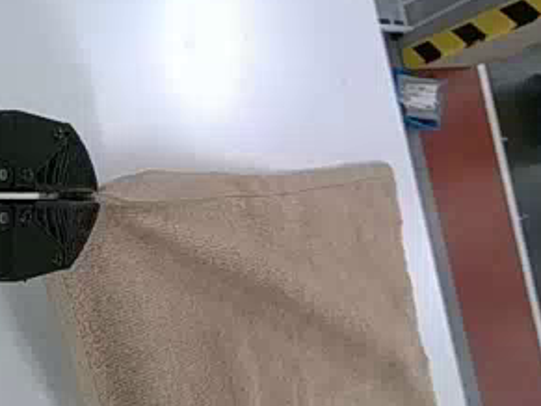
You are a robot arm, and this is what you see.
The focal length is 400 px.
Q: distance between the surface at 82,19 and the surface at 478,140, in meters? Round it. 2.61 m
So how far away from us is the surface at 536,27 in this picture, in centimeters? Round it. 178 cm
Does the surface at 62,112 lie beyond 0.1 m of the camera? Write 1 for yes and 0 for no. 1
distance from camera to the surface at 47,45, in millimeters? 230 mm
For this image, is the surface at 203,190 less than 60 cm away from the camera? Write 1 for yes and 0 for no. 1
